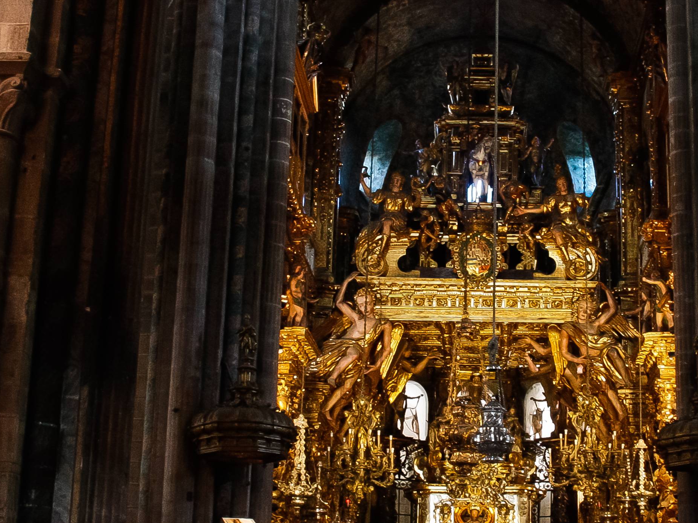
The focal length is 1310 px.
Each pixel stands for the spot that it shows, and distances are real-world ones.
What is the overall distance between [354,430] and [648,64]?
28.6 ft

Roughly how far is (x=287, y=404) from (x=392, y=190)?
535 cm

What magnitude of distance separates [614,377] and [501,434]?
3.88 meters

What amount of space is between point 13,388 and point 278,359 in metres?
11.7

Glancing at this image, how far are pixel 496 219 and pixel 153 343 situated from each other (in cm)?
685

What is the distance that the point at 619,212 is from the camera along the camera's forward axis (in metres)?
26.5

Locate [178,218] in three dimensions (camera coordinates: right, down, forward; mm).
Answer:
(-2015, -511, 15920)

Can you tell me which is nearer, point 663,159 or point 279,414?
point 279,414

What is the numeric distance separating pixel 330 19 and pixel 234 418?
14.8 metres

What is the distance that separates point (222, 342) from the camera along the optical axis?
16.3 metres

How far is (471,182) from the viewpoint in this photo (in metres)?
25.6

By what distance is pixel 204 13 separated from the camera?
54.2ft

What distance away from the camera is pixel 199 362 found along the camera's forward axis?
1571 centimetres

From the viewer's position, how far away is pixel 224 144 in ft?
55.4

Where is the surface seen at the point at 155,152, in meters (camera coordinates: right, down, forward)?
(-2.21, -1.26, 15.50)

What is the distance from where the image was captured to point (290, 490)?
2160cm

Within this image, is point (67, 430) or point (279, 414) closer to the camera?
point (67, 430)

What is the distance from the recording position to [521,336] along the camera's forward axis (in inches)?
964

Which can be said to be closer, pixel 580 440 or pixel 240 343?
pixel 240 343

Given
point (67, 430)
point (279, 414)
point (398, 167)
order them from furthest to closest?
point (398, 167) → point (279, 414) → point (67, 430)

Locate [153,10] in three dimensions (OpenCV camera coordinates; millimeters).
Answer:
(-1561, -2021, 10845)

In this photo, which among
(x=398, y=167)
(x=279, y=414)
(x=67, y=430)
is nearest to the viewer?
(x=67, y=430)

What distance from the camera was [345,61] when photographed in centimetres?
2883
